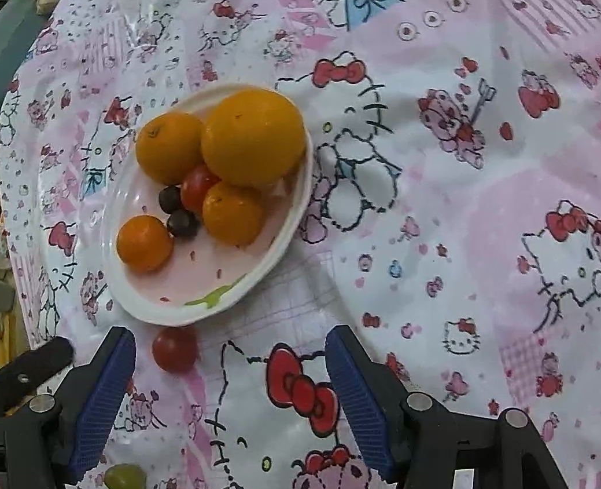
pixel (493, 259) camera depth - 15.7 centimetres
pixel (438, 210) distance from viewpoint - 18.0 centimetres
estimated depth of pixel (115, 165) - 32.5 centimetres
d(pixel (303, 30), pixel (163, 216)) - 19.9 centimetres
